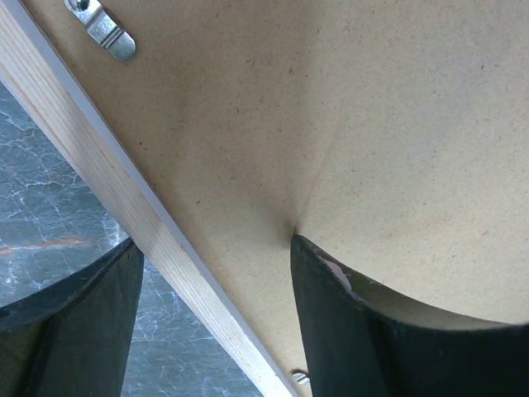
[INFO] fingertip-to-board @ (360,124) distance: 7.2 centimetres
